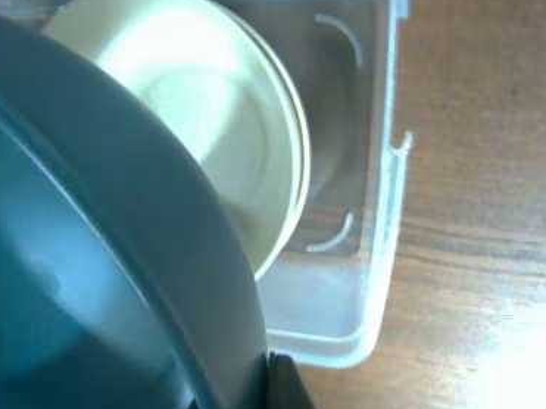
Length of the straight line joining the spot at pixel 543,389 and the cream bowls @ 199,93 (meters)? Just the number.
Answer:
0.282
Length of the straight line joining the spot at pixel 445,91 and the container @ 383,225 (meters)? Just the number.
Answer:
0.110
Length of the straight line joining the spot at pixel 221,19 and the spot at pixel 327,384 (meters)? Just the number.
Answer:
0.259
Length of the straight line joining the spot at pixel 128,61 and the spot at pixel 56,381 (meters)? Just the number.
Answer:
0.176
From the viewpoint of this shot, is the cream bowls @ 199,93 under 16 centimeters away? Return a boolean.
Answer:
False
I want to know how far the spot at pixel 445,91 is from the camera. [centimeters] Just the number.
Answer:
27.7
